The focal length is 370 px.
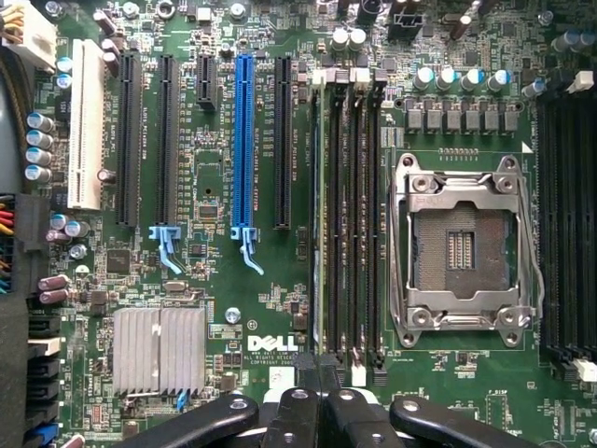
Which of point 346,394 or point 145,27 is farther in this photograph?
point 145,27

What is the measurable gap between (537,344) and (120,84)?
10.24 inches

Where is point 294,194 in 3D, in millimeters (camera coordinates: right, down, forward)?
(-2, -18, 197)

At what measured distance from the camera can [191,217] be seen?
0.642 ft

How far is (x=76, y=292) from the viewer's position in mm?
193

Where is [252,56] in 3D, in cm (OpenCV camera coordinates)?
(-2.4, -8.9, 19.0)

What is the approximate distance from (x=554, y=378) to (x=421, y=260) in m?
0.097

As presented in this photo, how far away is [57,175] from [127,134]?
4.6 cm

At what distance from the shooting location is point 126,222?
0.186 meters

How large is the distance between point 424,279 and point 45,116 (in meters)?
0.219

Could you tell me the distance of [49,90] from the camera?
197mm

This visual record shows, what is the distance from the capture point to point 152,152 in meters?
0.197

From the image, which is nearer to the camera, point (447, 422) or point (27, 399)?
point (447, 422)

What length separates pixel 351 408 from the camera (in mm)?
102

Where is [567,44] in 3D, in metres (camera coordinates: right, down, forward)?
(0.146, -0.100, 0.197)

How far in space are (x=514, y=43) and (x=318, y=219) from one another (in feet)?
0.485

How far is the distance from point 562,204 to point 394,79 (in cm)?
11.3

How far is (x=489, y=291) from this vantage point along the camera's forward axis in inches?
7.55

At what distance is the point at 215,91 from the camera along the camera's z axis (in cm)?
19.5

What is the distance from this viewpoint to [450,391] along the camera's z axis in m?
0.195
